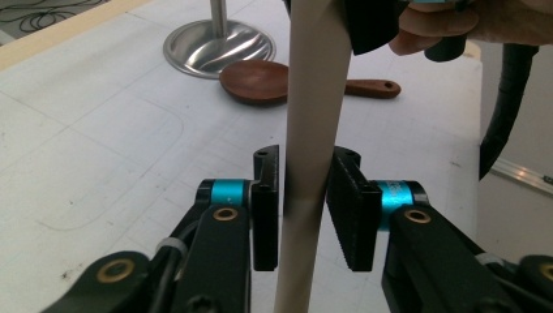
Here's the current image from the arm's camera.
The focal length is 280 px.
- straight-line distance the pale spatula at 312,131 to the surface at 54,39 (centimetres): 43.9
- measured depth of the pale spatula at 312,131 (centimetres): 8.5
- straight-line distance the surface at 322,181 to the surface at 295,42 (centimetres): 4.5
